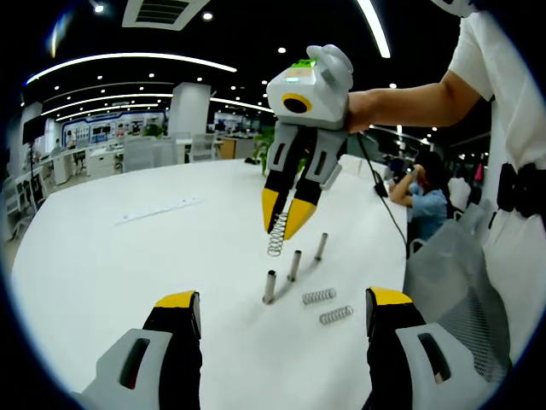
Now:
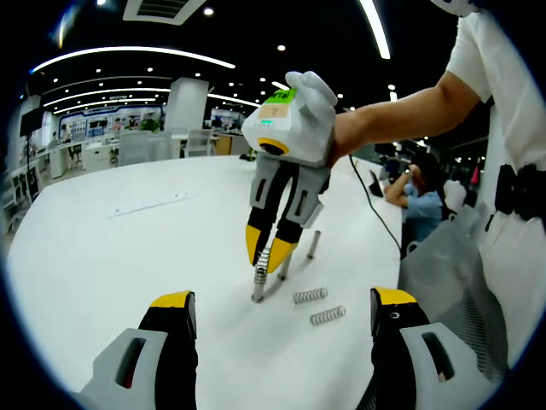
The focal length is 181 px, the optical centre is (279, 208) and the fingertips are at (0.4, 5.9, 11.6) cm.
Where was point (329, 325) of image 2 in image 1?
[337, 323]
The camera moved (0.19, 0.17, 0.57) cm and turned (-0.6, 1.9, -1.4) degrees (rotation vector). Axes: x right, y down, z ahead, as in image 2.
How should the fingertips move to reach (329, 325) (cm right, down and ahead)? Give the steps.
In image 1: (337, 323)
Lens distortion: too large to triangulate
Estimated depth ≈ 20.6 cm
Right of the camera ≈ 6.8 cm
Down from the camera ≈ 16.1 cm
From the fingertips = (right, down, depth) - fingertips = (6.8, 16.1, 20.6) - (0.4, 5.9, 11.6) = (6.4, 10.2, 9.0) cm
Between the fingers? no
